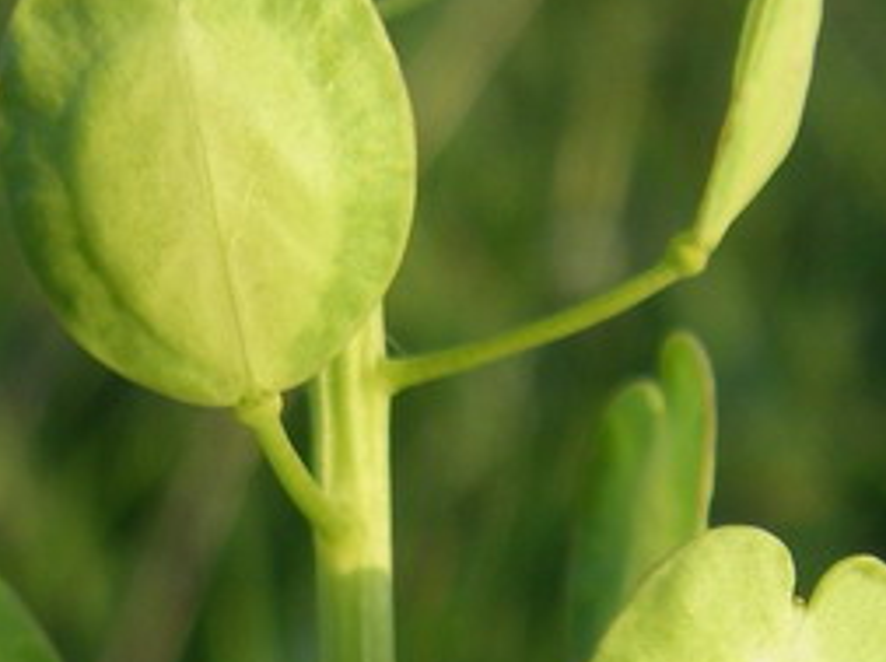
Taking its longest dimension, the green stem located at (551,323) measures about 1.0 cm.
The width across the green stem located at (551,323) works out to 0.1 cm.
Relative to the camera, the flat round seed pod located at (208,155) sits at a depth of 11.6 cm.
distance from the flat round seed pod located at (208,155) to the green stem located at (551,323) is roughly 1.4 cm
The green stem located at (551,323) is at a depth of 12.5 cm.
